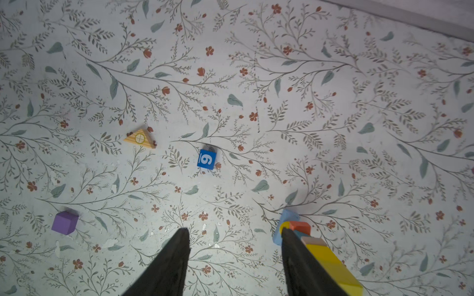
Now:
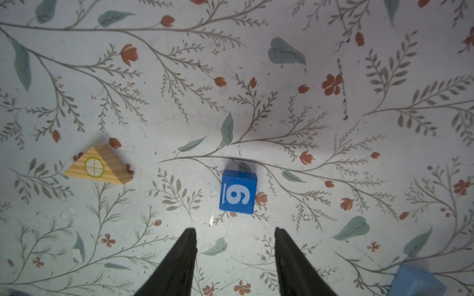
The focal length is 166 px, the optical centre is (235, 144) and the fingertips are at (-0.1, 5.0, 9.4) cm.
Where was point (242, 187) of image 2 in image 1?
[209, 156]
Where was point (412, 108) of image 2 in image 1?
[286, 131]
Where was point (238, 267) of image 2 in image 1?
[202, 203]
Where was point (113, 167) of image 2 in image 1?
[149, 140]
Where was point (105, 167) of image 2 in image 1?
[145, 139]
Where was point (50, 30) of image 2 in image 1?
[131, 75]
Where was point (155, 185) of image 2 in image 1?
[166, 153]
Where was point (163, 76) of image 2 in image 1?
[179, 102]
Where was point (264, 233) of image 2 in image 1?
[218, 184]
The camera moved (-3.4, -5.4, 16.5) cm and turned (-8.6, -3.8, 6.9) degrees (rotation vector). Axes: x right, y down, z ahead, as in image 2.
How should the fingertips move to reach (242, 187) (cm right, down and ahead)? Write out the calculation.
Match in image 1: (209, 156)
Lens distortion: small
Corrected for the turn = (209, 156) rotated by (8.6, 3.8, -6.9) degrees = (220, 133)
Parallax in y = 133 − 187 = -54 px
Pixels from centre = 133 − 144 = -11 px
Depth = (focal length × move down − pixels from centre × move ahead) / parallax = (166 × (-5.4) − (-11) × 16.5) / (-54) = (-896.4 − (-181.5)) / (-54) = -714.9 / (-54) = 13.2 cm
Right of the camera ≈ 0.6 cm
Down from the camera ≈ 3.2 cm
From the fingertips = (right, down, depth) − fingertips = (0.6, 3.2, 13.2) − (-0.1, 5.0, 9.4) = (0.7, -1.8, 3.8) cm
Between the fingers? no
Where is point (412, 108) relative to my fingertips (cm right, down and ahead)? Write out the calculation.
Match in image 1: (286, 131)
Lens distortion: small
Corrected for the turn = (286, 131) rotated by (8.6, 3.8, -6.9) degrees = (296, 98)
Parallax in x = 296 − 412 = -116 px
Pixels from centre = 296 − 235 = 61 px
Depth = (focal length × move right − pixels from centre × move ahead) / parallax = (166 × (-3.4) − 61 × 16.5) / (-116) = (-564.4 − 1006.5) / (-116) = -1570.9 / (-116) = 13.5 cm
Right of the camera ≈ 14.5 cm
Down from the camera ≈ -2.7 cm
From the fingertips = (right, down, depth) − fingertips = (14.5, -2.7, 13.5) − (-0.1, 5.0, 9.4) = (14.6, -7.7, 4.1) cm
Between the fingers? no
